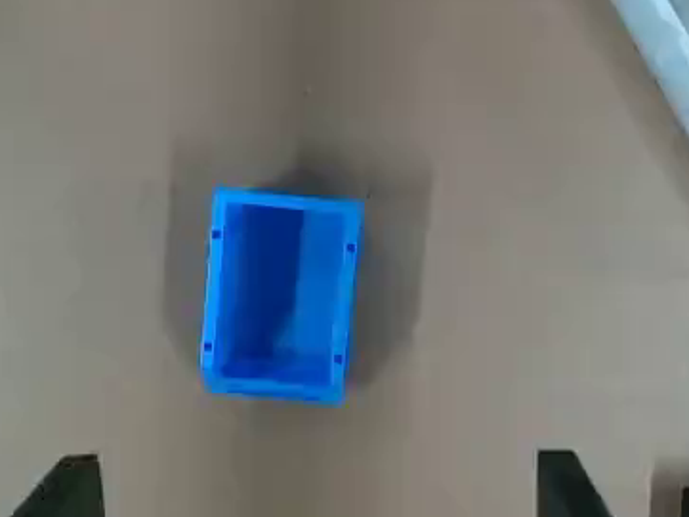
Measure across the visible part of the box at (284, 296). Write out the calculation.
True size: about 11.1 cm
Endpoints: (207, 289), (351, 303)
Apparent size = sqrt((351 - 207)^2 + (303 - 289)^2) = 145 px
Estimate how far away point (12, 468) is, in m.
0.665
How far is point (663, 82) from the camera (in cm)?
61.4
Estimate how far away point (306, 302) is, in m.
0.644
